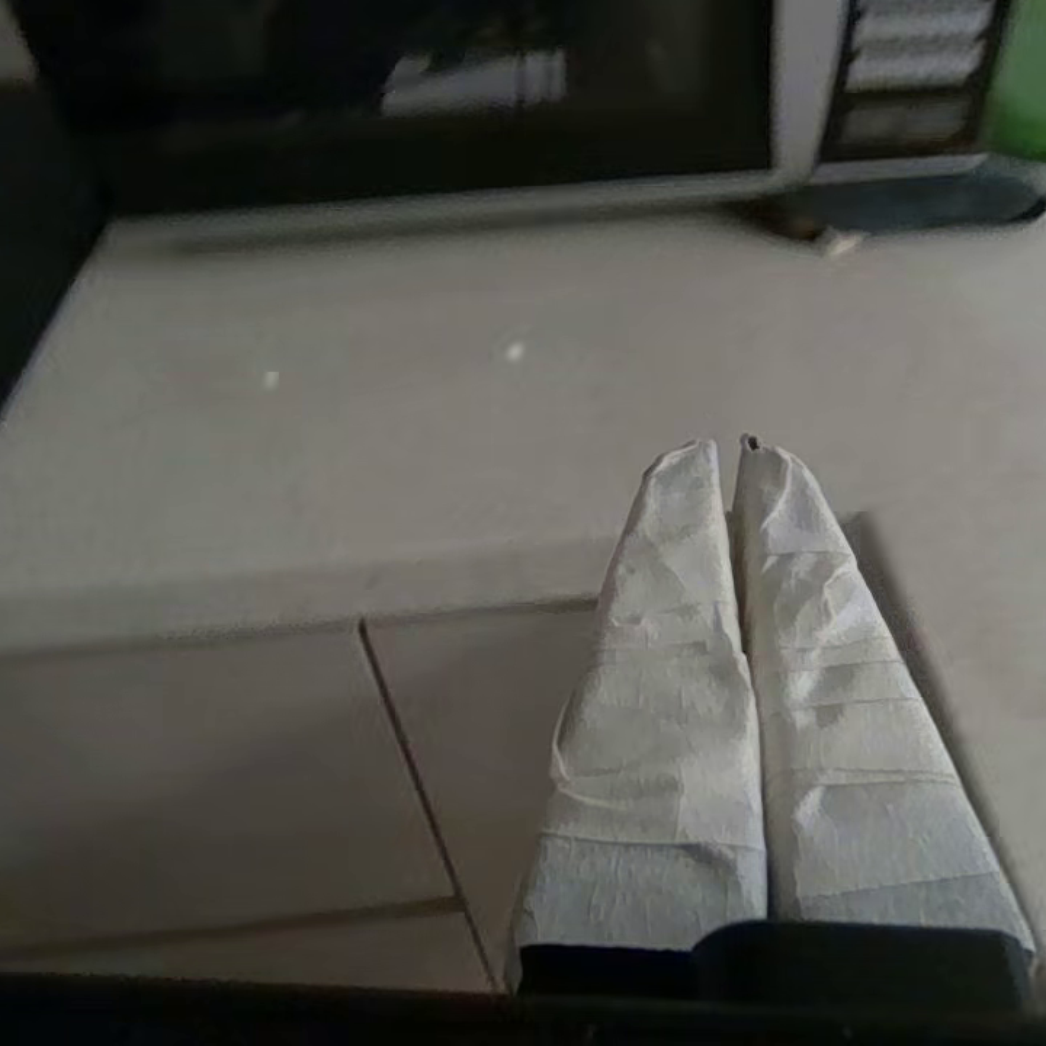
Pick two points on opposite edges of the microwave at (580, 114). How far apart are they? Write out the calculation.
True span ≈ 47.3 cm
Edge pixels: (60, 114), (982, 114)
Apparent span = 982 − 60 = 922 px
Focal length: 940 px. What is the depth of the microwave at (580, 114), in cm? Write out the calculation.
Distance from the camera = focal length × true span ÷ apparent span = 940 × 47.3 ÷ 922 = 48.2 cm
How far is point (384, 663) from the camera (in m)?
0.410
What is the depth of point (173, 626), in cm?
37.2
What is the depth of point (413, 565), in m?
0.372
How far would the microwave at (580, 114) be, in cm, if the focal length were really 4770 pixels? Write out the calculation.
Distance from the camera = focal length × true span ÷ apparent span = 4770 × 47.3 ÷ 922 = 244.7 cm
